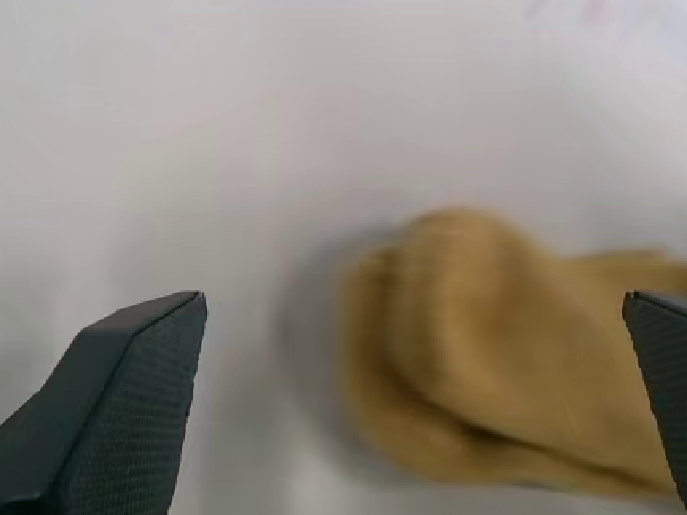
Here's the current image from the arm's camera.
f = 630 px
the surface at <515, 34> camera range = 294 millimetres
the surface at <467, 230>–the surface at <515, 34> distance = 173 millimetres
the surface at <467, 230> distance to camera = 160 millimetres
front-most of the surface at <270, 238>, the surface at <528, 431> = the surface at <528, 431>
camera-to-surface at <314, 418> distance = 144 millimetres
